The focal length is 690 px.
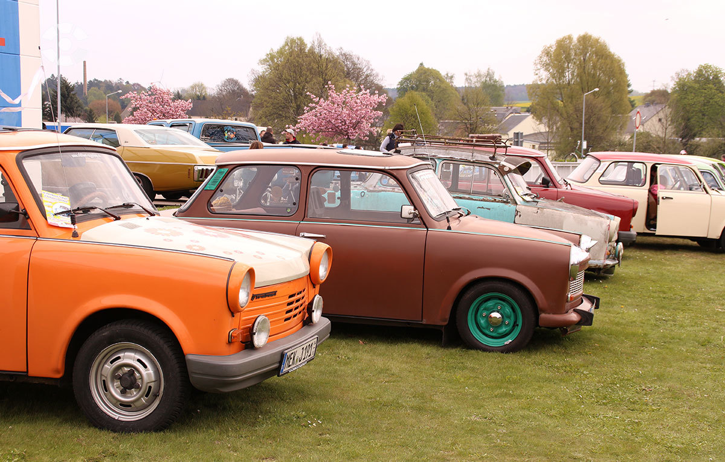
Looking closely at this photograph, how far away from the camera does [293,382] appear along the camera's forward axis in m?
5.46

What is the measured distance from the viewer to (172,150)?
14.2m

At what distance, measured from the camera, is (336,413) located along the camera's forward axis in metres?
4.84

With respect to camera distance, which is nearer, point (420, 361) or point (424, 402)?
point (424, 402)

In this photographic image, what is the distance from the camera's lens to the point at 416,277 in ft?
21.3

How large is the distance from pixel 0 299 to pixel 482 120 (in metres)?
59.0

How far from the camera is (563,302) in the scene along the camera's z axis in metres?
6.41

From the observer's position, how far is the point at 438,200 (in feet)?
23.0

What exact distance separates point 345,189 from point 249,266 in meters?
2.79

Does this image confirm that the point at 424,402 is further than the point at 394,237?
No

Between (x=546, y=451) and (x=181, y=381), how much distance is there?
2295 mm

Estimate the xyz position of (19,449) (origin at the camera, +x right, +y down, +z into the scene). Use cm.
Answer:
(-197, 125, 398)

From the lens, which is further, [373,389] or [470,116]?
[470,116]

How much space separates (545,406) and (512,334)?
137 cm

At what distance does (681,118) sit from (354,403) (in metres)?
66.9

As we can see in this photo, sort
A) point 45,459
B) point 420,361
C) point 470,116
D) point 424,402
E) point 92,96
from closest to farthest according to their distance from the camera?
point 45,459, point 424,402, point 420,361, point 92,96, point 470,116

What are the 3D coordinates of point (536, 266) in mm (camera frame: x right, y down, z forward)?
(1593, 327, 6355)

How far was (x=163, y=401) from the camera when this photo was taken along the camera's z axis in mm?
4102

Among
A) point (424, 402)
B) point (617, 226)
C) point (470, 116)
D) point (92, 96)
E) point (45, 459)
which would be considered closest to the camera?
point (45, 459)

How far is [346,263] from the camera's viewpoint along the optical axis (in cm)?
658

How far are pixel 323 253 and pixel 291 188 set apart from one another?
1898 millimetres

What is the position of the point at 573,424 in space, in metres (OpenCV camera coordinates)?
(1.47, 1.35, 4.85)

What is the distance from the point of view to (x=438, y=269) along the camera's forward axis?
6461mm
